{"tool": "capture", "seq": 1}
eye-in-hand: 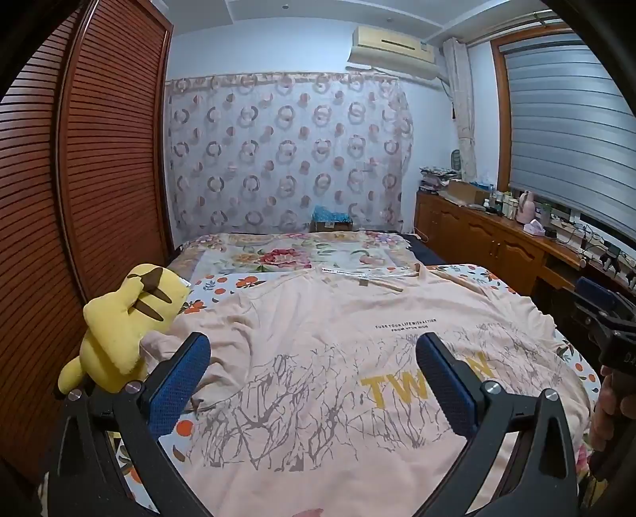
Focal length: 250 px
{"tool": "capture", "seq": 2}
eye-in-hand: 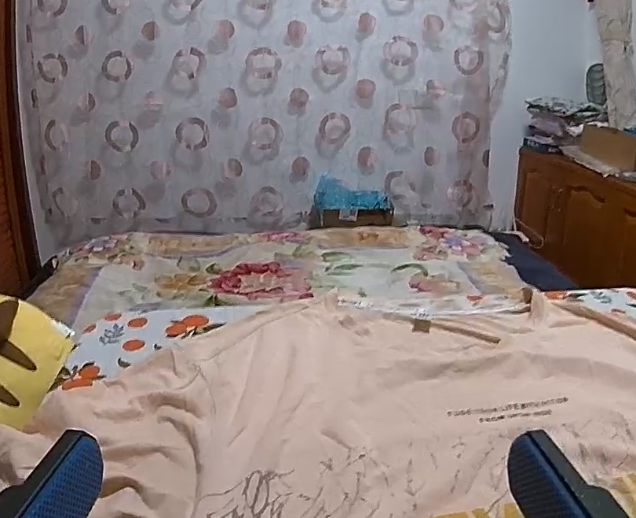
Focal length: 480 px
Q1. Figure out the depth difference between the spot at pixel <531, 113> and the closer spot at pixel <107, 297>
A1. Around 1035 mm

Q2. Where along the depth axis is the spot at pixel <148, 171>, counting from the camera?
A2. Around 2075 mm

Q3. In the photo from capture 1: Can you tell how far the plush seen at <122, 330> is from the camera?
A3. Around 383 mm

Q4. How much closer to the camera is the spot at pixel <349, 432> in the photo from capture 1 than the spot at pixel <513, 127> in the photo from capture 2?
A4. 1994 mm

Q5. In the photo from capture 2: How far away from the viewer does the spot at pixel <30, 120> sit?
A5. Around 1906 mm

